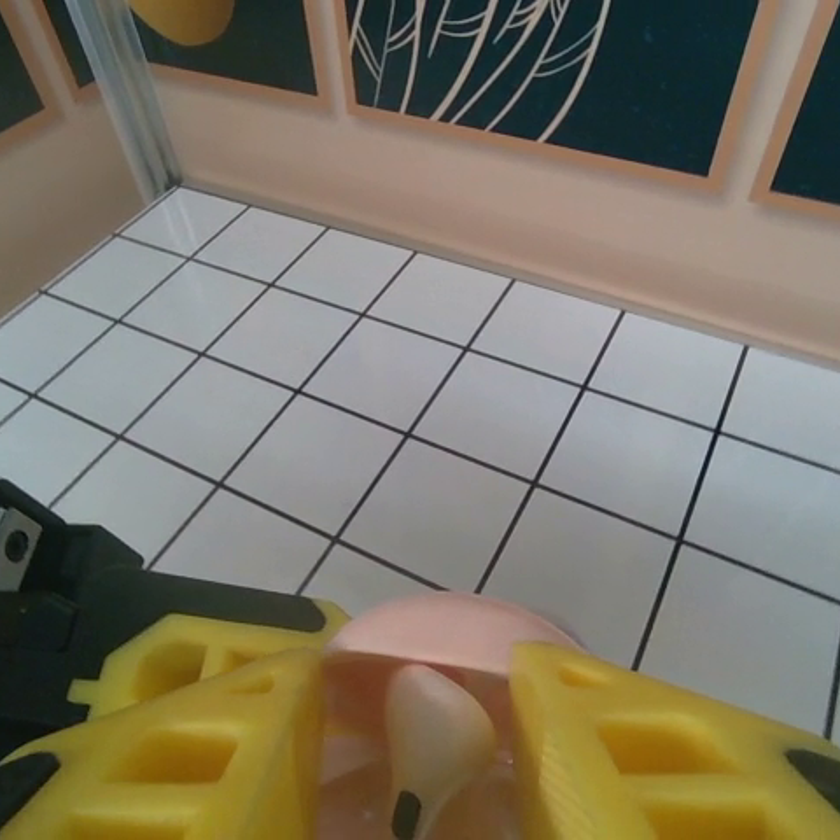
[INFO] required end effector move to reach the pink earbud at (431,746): 0.1 in to the right, 0.1 in down, 0.3 in back
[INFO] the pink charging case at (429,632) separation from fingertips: 0.3 in
